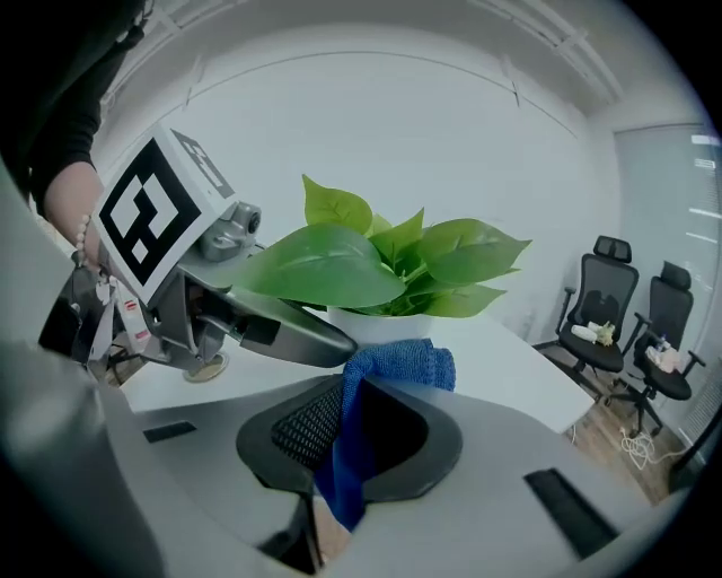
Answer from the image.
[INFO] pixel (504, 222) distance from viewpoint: 82 centimetres
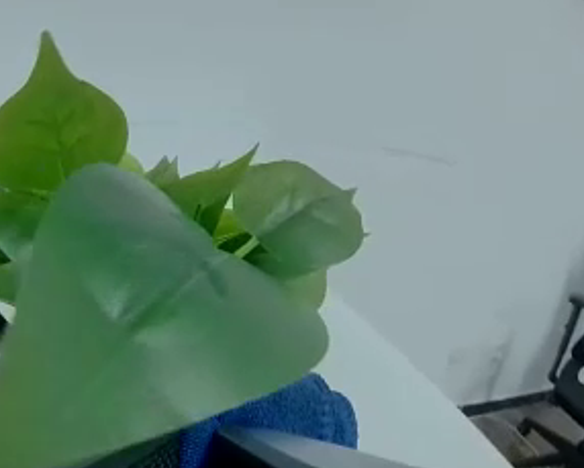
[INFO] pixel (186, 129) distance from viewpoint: 79 centimetres
